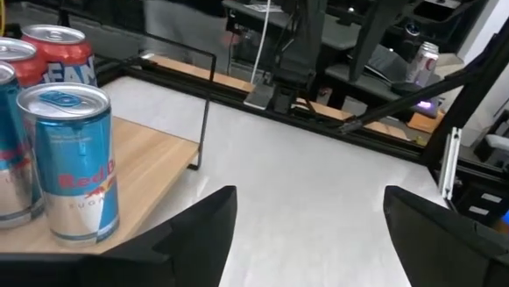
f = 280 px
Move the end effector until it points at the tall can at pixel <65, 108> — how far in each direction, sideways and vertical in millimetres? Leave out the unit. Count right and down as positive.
(-156, -16)
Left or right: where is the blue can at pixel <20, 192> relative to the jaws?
left
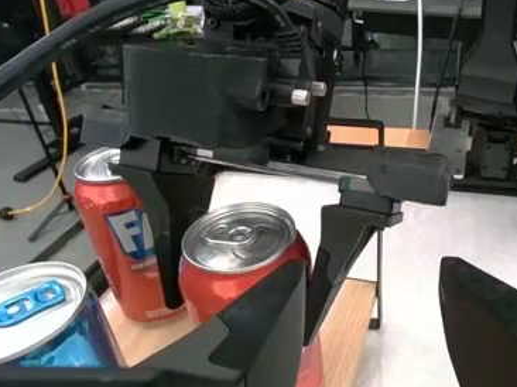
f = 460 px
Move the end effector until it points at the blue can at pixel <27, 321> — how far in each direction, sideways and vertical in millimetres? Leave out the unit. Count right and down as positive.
(-115, 40)
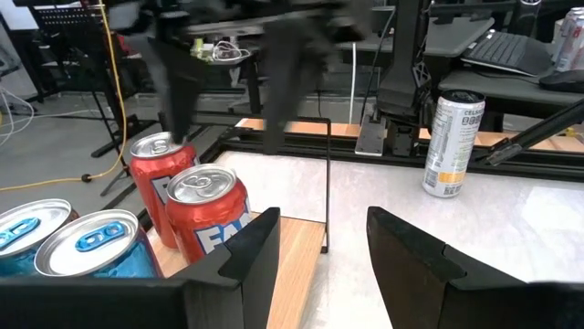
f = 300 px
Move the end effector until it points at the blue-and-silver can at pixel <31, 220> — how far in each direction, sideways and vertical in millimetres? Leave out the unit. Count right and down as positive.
(-173, 37)
